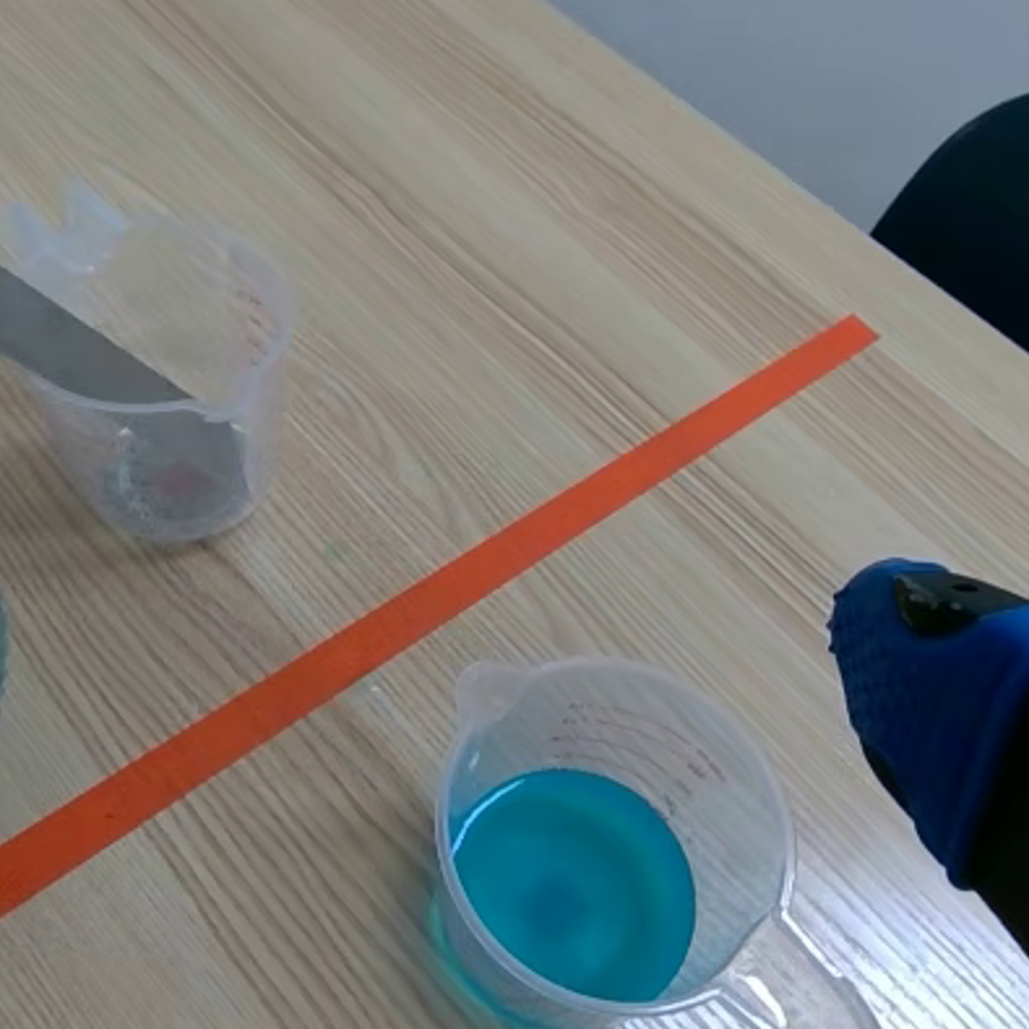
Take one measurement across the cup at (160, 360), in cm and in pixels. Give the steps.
Physical size ≈ 11.6 cm
Edge pixels: (146, 212), (178, 541)
Size in the image = √((178 − 146)² + (541 − 212)²) = 331 px
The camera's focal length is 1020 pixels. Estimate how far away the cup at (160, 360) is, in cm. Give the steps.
Depth = focal length × physical size / size in the image = 1020 × 11.6 / 331 = 35.7 cm
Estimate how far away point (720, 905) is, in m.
0.295
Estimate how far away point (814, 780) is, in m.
0.374
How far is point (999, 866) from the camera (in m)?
0.091
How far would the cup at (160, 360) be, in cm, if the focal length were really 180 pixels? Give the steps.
Depth = focal length × physical size / size in the image = 180 × 11.6 / 331 = 6.3 cm
